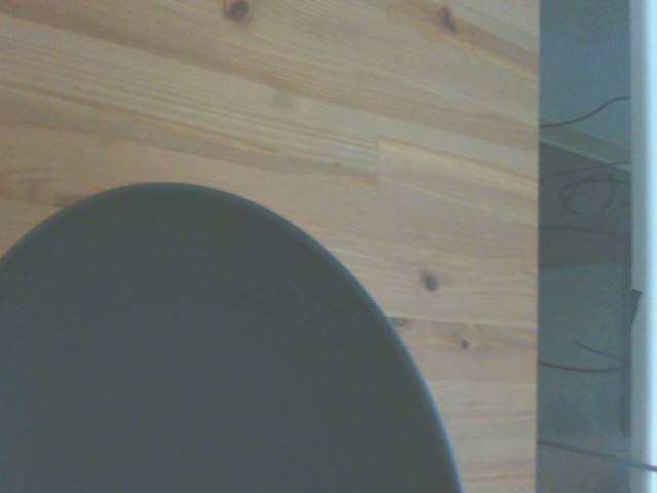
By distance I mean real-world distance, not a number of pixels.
Judging from the image, how far is the spot at pixel (x=345, y=184) from the spot at pixel (x=450, y=171)?
Answer:
10.8 centimeters
How far does the spot at pixel (x=450, y=171) lie from the point of view of this shot?
Answer:
51.8 centimeters
Which is closer to where the photo was taken from, the spot at pixel (x=589, y=254) or the spot at pixel (x=385, y=97)?
Answer:
the spot at pixel (x=385, y=97)
Looking at this photo, what's the depth of the spot at pixel (x=23, y=30)?
Answer:
35.2 centimeters
Which of the spot at pixel (x=425, y=194) or the spot at pixel (x=78, y=43) is the shorter distance from the camera?
Answer:
the spot at pixel (x=78, y=43)
How far off is the spot at pixel (x=385, y=97) from the spot at pixel (x=23, y=30)?
Answer:
25.7 centimeters
Checking: how far is the spot at pixel (x=345, y=184) from my camera right now?
Answer:
45.9 centimeters
